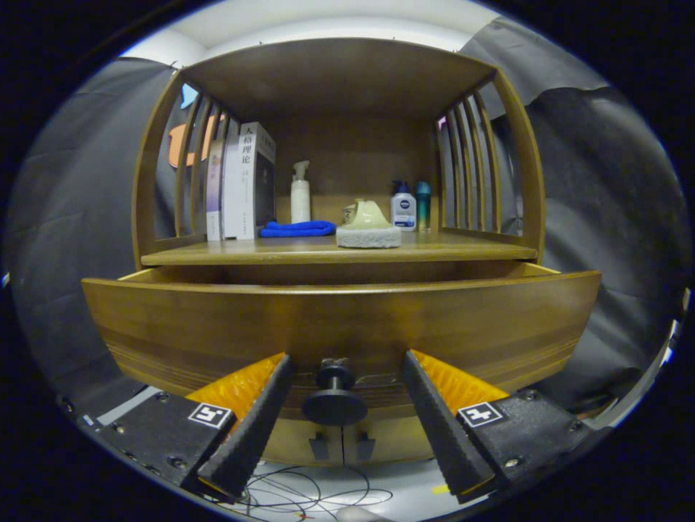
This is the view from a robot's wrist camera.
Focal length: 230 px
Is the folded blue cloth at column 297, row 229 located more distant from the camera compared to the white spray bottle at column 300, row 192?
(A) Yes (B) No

B

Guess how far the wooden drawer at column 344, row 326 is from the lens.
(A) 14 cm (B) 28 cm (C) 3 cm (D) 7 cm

A

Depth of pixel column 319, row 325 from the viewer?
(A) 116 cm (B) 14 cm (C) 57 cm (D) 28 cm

B

